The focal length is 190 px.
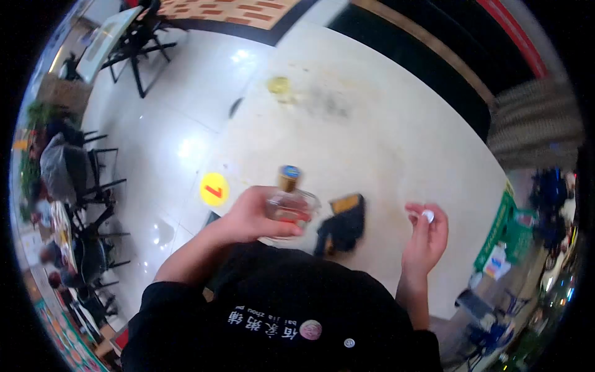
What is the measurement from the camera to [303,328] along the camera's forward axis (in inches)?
5.82

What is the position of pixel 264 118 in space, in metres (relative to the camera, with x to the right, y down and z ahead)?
(-0.221, -0.465, 1.178)

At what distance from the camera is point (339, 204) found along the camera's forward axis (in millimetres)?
502

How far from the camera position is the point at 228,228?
243mm

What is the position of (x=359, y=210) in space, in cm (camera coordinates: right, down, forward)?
(16.3, 5.6, 49.3)

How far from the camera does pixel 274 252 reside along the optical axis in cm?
40.8

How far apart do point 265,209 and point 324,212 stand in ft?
0.942

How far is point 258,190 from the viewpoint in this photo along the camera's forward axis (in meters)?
0.257

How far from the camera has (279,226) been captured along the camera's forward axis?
238 millimetres

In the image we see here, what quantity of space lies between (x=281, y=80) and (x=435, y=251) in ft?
1.602

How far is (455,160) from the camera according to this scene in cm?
48.6

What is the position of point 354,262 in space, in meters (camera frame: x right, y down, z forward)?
(0.153, 0.199, 0.482)

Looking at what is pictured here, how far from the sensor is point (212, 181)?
1.716 feet

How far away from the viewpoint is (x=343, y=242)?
47.9 cm
